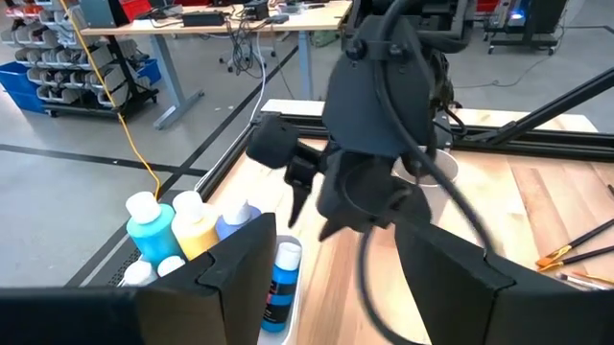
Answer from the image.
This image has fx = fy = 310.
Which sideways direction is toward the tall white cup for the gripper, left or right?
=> Right.
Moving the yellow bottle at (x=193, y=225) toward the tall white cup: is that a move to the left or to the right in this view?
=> Right.
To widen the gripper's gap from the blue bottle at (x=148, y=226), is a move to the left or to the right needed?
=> Right.
